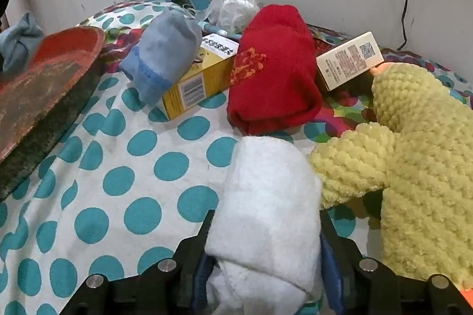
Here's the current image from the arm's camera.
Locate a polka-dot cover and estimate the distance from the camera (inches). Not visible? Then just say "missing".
(105,203), 5.2 in
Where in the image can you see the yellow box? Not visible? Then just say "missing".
(195,80)
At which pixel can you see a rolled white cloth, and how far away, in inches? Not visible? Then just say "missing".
(269,223), 3.1 in
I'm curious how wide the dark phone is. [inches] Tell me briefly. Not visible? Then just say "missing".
missing
